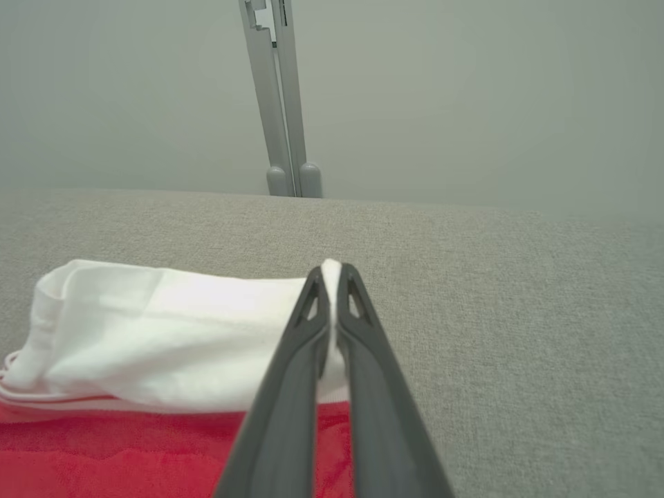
<question>Please report the distance between the lens and point <291, 254>.</question>
<answer>0.272 metres, roughly.</answer>
<question>Tell me the depth offset from point <532, 456> to point <289, 238>.</question>
<answer>The gap is 0.130 metres.</answer>
<question>Quick sanity check: point <610, 327> more than 0.5 metres out from the camera? Return a boolean.</question>
<answer>False</answer>
<question>Say how far point <291, 254> is from point <610, 327>.</question>
<answer>Close to 0.220 metres.</answer>
